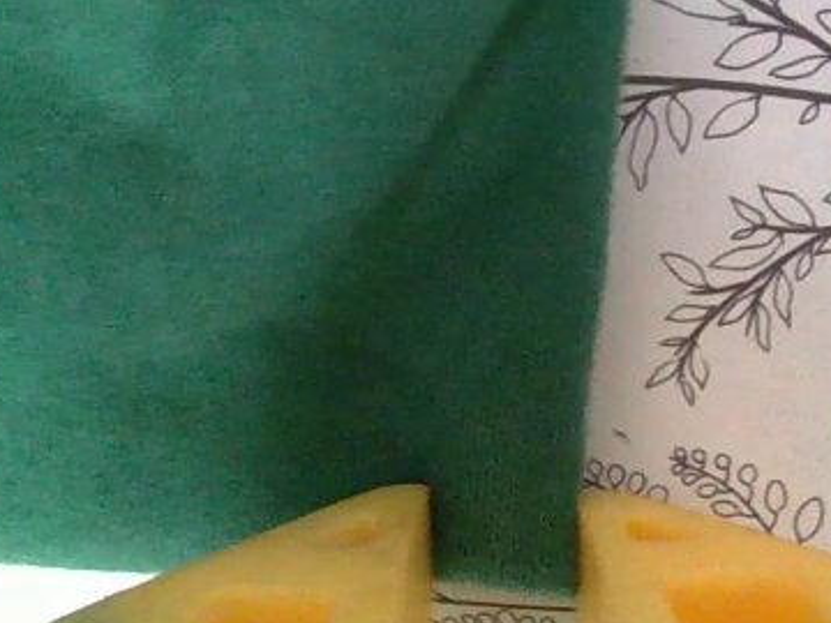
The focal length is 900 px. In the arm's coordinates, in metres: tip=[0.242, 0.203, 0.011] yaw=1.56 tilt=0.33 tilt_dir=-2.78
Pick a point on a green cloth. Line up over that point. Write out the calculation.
Green cloth: at (162, 91)
Where the gripper would land: (500, 524)
Error right in the picture: about -0.031 m
Error up in the picture: about 0.046 m
Picture right, in the arm's axes = (cos(yaw), sin(yaw)) = (cos(1.56), sin(1.56)) = (0.011, 1.000)
Picture up, in the arm's axes = (-sin(yaw), cos(yaw)) = (-1.000, 0.011)
Move = error right * picture right + error up * picture up = -0.031 * (0.011, 1.000) + 0.046 * (-1.000, 0.011) = (-0.046, -0.030) m
Goal = tip + move = (0.242, 0.203) + (-0.046, -0.030) = (0.196, 0.173) m
Distance to move = sqrt((-0.046)^2 + (-0.030)^2) = 0.055 m
Already lined up (within 0.02 m)? 0.055 >= 0.02, so no
